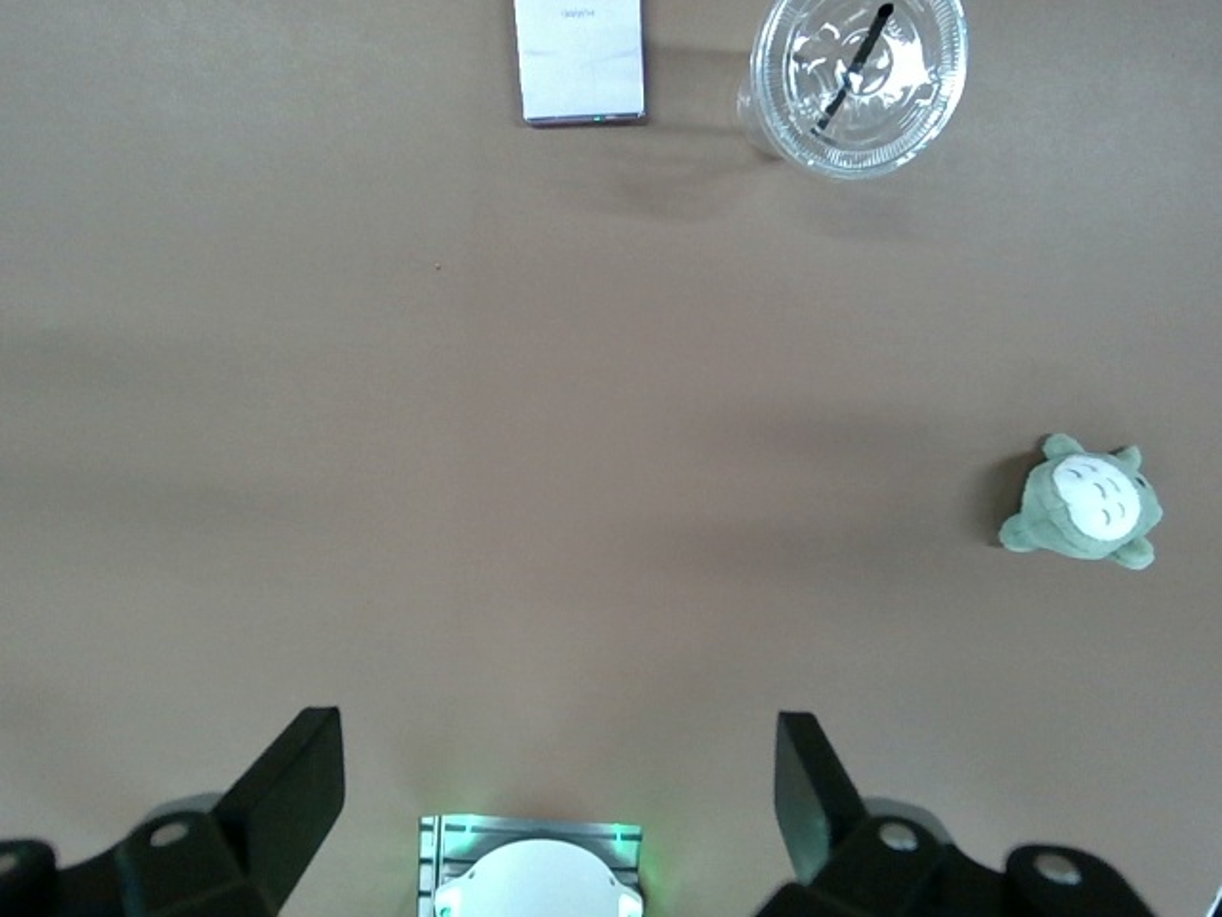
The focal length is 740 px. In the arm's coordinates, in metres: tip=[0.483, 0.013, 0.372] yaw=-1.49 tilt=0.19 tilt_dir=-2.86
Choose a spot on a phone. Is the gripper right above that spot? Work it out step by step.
Phone: pixel (579, 46)
Where the gripper would land: (574, 387)
Offset right in the image ≈ 0.008 m
Offset up in the image ≈ 0.212 m
Image right, in the arm's axes = (cos(yaw), sin(yaw)) = (cos(-1.49), sin(-1.49)) = (0.081, -0.997)
Image up, in the arm's axes = (-sin(yaw), cos(yaw)) = (0.997, 0.081)
Move = offset right × image right + offset up × image up = 0.008 × (0.081, -0.997) + 0.212 × (0.997, 0.081) = (0.212, 0.009) m
New position = tip + move = (0.483, 0.013) + (0.212, 0.009) = (0.695, 0.022) m
Length of the move = √(0.212² + 0.009²) = 0.212 m
Lined up (within 0.02 m)? 0.212 ≥ 0.02, so no
